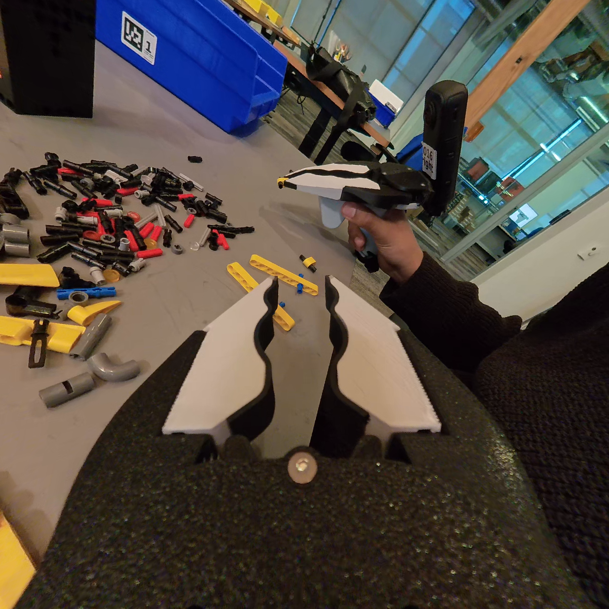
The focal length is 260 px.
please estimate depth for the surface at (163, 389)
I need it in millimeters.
72 mm.
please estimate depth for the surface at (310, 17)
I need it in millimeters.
4907 mm.
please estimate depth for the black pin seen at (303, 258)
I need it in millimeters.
274 mm.
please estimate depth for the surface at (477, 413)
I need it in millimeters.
67 mm.
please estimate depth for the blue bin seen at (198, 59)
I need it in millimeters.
317 mm.
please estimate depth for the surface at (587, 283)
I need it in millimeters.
219 mm.
